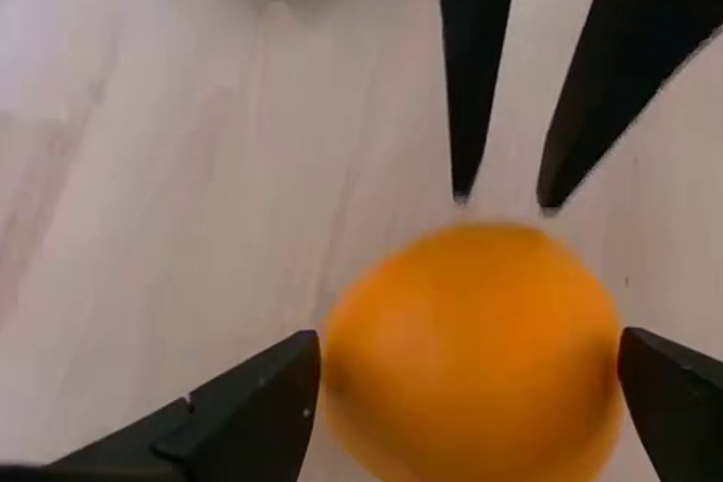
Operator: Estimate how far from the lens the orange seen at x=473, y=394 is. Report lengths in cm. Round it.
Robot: approximately 10 cm
